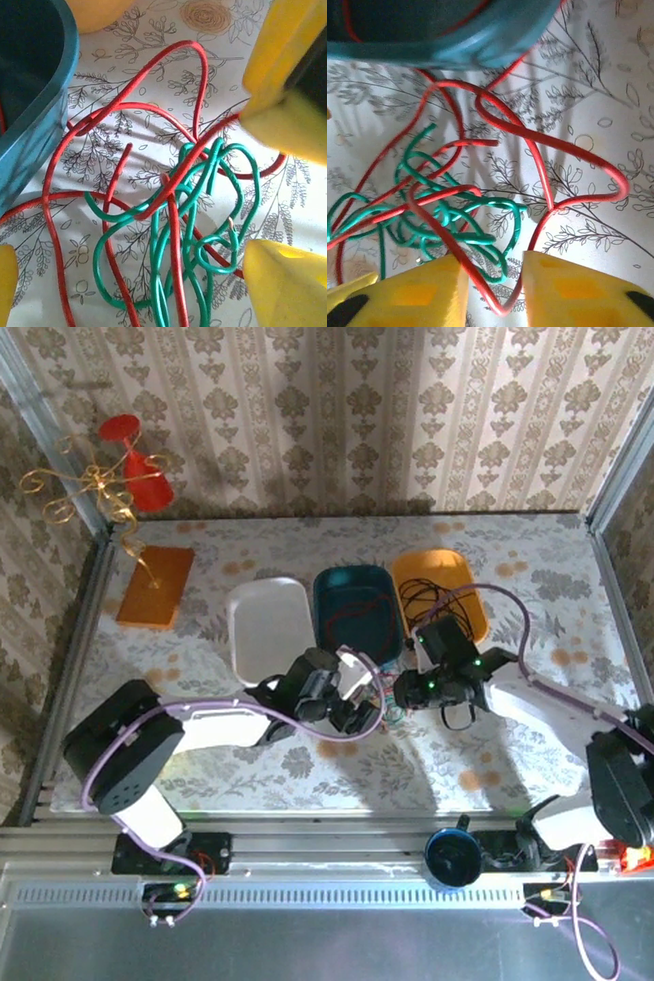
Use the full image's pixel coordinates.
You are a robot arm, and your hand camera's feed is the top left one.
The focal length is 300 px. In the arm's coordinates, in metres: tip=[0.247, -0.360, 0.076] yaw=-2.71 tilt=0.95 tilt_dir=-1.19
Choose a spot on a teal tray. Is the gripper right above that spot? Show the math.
Teal tray: at (30, 148)
Going straight down, the gripper lands at: (121, 275)
Error right in the image ≈ -0.039 m
Error up in the image ≈ 0.042 m
Image right, in the arm's axes = (cos(yaw), sin(yaw)) = (cos(-2.71), sin(-2.71)) = (-0.908, -0.418)
Image up, in the arm's axes = (-sin(yaw), cos(yaw)) = (0.418, -0.908)
Move = error right × image right + error up × image up = -0.039 × (-0.908, -0.418) + 0.042 × (0.418, -0.908) = (0.053, -0.022) m
Goal = tip + move = (0.247, -0.360) + (0.053, -0.022) = (0.300, -0.382) m
Length of the move = √(0.053² + (-0.022)²) = 0.057 m
Lined up (within 0.02 m)? 0.057 ≥ 0.02, so no
